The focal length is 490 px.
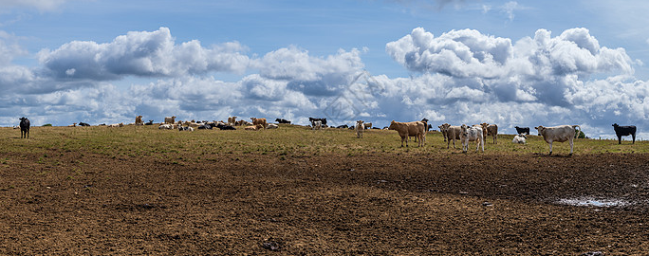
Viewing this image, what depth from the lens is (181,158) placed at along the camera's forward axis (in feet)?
86.4

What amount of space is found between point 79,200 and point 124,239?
17.4 feet

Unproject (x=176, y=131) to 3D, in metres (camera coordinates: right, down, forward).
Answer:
(-16.24, 0.37, 53.74)

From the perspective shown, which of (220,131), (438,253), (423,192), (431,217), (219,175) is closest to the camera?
(438,253)

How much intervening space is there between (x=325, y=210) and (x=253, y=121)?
51809 mm

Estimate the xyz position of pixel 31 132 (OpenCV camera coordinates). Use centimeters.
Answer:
(-2653, 39, 4436)

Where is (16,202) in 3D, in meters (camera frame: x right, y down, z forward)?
(-9.69, 2.35, 15.42)

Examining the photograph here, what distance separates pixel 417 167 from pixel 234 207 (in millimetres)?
10304

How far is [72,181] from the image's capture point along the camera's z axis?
19210 millimetres

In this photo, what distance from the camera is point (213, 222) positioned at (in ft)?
43.3

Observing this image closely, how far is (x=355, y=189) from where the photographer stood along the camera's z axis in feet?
58.6

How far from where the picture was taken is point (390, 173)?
2097 centimetres

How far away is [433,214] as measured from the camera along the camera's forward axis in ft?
46.3

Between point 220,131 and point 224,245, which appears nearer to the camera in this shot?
point 224,245

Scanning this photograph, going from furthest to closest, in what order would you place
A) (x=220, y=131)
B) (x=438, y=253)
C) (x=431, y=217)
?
(x=220, y=131) > (x=431, y=217) > (x=438, y=253)

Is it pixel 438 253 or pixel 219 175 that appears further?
pixel 219 175

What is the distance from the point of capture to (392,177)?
20.3 meters

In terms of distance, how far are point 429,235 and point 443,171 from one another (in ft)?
32.2

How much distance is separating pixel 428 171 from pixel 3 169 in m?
18.6

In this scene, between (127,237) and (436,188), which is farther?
(436,188)

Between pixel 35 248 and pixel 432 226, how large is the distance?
9553mm

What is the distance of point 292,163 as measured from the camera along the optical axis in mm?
24541

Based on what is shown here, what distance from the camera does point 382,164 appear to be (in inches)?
922
